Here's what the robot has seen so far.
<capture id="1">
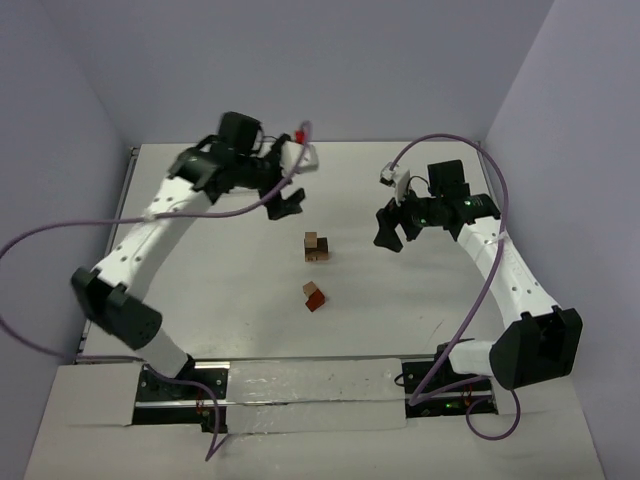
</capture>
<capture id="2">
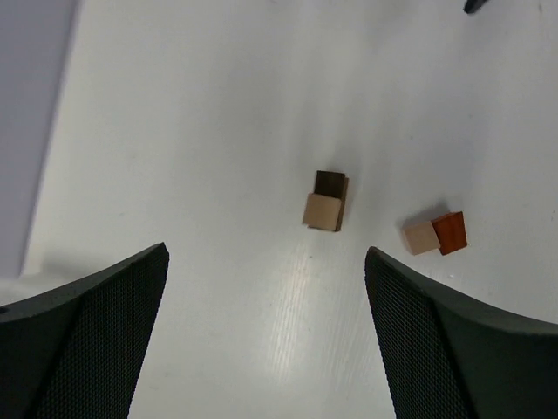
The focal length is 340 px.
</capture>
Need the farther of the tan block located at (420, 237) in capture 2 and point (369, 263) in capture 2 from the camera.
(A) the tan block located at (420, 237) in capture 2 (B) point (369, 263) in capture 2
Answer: (A) the tan block located at (420, 237) in capture 2
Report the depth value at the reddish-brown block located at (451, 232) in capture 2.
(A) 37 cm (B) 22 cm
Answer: (A) 37 cm
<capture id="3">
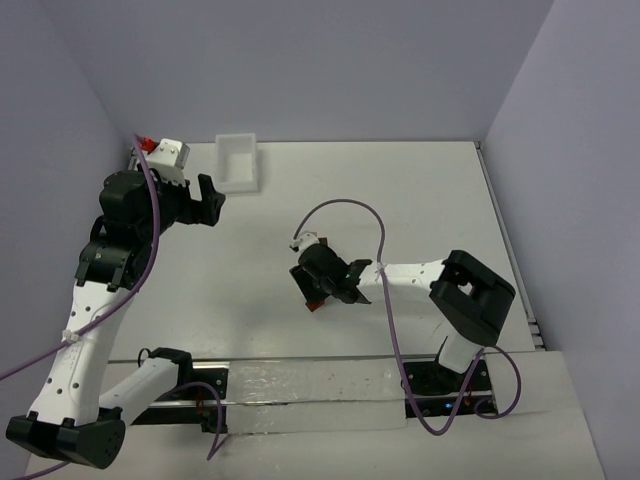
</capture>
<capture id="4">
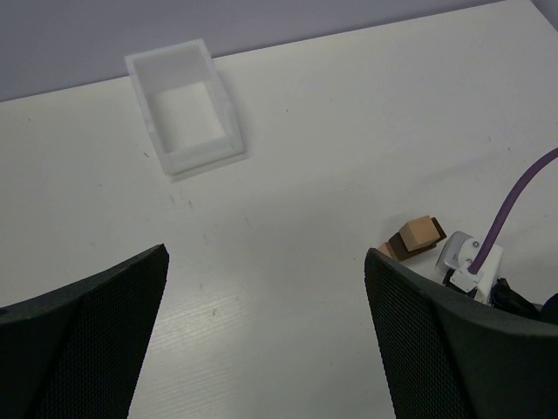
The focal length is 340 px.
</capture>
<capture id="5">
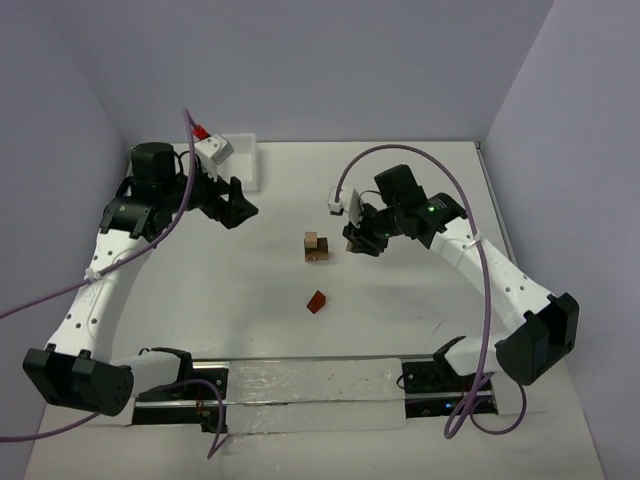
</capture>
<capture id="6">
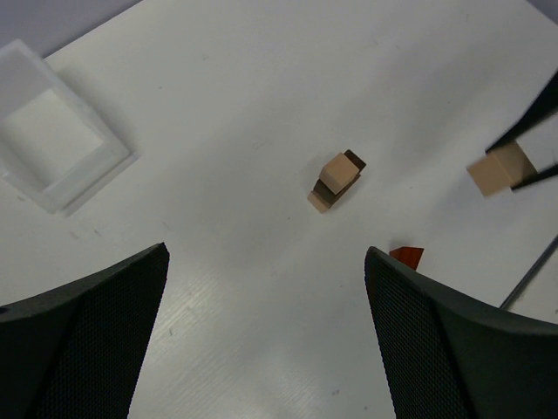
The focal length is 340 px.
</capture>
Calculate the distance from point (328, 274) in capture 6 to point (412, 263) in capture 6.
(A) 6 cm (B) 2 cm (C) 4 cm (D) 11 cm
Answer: (D) 11 cm
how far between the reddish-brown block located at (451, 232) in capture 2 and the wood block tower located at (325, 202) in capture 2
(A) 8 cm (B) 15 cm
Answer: (B) 15 cm
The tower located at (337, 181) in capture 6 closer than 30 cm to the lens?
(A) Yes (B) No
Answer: (B) No
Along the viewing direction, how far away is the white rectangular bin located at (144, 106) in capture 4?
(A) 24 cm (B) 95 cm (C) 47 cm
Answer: (C) 47 cm
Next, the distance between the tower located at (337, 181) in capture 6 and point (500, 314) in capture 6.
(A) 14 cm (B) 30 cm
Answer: (B) 30 cm
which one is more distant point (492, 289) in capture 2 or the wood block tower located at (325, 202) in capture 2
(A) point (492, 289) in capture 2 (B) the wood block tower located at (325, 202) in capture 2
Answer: (A) point (492, 289) in capture 2
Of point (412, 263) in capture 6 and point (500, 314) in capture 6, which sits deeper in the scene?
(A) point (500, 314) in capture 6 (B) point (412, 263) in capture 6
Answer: (B) point (412, 263) in capture 6
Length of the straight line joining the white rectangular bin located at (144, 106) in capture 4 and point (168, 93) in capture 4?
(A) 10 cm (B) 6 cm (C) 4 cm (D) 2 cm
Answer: (A) 10 cm
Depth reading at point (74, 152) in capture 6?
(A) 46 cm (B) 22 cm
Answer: (A) 46 cm
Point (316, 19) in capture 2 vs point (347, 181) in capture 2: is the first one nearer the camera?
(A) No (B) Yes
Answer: (A) No
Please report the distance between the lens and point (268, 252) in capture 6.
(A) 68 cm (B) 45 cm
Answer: (B) 45 cm
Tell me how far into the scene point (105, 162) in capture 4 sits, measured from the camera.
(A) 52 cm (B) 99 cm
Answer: (A) 52 cm
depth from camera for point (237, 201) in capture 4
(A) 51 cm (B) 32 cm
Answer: (A) 51 cm
